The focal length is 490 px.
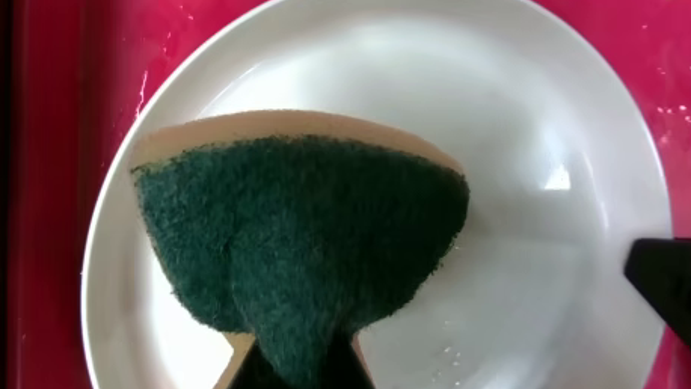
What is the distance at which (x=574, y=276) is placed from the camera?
0.184 meters

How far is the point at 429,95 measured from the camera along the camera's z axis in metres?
0.161

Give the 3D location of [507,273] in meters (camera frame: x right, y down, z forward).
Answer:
(0.057, 0.028, 0.179)

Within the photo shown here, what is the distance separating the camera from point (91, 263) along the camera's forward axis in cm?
13.6

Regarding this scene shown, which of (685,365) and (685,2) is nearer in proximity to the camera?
(685,2)

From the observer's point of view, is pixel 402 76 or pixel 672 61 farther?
pixel 672 61

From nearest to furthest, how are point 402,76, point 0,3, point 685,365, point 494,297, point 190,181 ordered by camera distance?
point 190,181 → point 0,3 → point 402,76 → point 494,297 → point 685,365

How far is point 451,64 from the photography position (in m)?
0.160

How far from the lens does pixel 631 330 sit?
178mm

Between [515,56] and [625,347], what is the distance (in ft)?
0.352

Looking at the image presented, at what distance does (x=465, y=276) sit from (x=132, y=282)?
11.0 cm

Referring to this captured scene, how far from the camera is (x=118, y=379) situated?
0.475ft

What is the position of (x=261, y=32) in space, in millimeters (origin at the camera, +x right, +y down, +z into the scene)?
(-24, -47, 139)

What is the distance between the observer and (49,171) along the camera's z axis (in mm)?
126

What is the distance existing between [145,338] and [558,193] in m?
0.147

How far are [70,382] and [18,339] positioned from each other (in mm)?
25

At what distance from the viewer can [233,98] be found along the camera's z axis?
145 mm

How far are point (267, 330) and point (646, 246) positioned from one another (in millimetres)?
144

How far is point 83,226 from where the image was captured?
0.452ft

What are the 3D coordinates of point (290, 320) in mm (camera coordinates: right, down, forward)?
(-9, 20, 79)

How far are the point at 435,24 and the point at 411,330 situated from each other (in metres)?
0.101

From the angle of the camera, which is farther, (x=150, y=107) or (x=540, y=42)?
(x=540, y=42)

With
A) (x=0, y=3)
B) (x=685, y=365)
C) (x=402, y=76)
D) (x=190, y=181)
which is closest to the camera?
(x=190, y=181)
